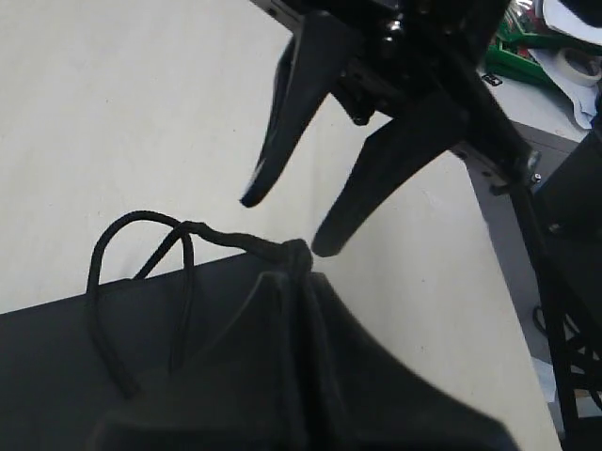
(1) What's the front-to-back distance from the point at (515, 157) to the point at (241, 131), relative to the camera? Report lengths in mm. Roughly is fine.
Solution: 354
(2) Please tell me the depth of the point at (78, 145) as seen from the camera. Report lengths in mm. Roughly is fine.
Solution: 460
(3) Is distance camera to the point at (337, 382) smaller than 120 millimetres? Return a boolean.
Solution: True
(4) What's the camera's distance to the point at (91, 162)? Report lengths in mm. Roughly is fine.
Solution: 449
